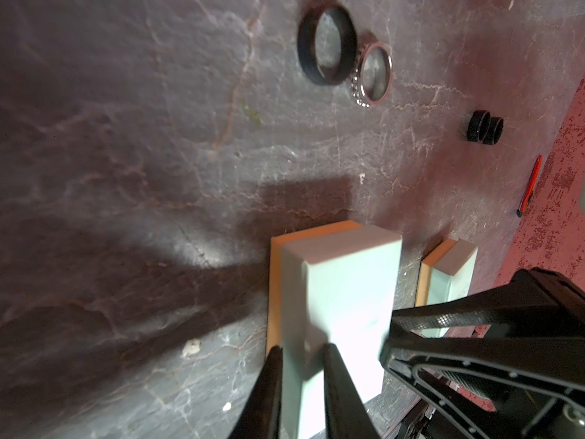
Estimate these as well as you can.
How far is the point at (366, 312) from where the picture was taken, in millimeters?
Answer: 102 millimeters
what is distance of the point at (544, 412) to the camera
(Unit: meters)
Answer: 0.096 meters
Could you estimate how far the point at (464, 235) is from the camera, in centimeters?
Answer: 27.2 centimeters
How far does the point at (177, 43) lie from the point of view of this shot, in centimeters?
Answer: 6.4 centimeters
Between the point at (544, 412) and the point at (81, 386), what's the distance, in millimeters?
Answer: 168 millimeters
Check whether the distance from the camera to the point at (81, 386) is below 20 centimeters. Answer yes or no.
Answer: yes
